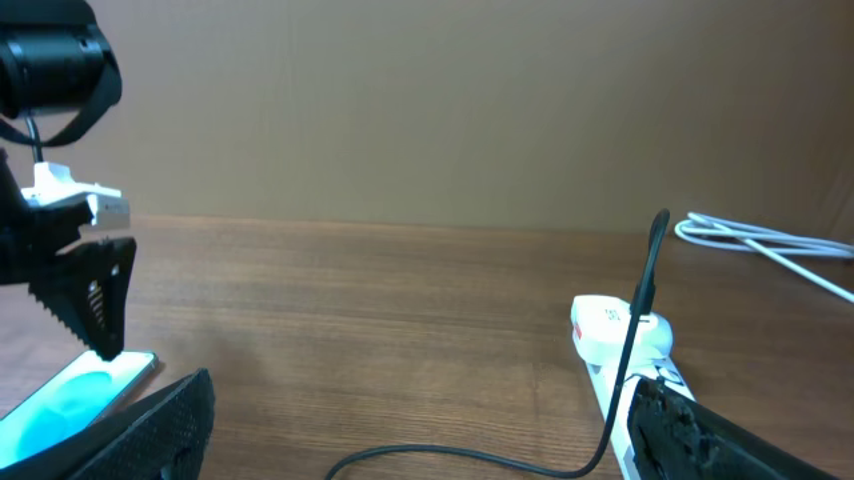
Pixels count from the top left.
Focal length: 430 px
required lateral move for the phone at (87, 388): left
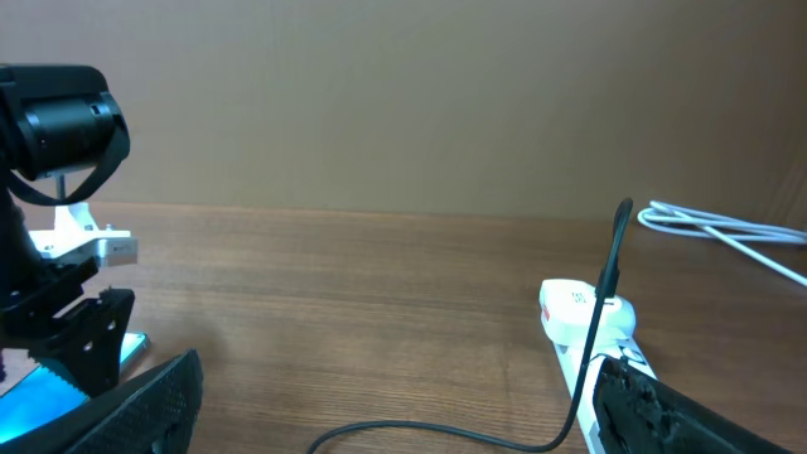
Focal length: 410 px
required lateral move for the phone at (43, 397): left
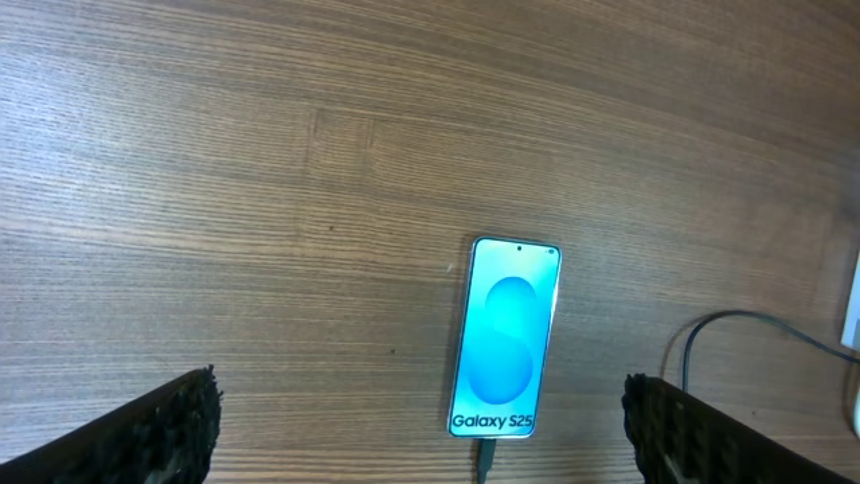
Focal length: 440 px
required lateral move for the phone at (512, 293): right
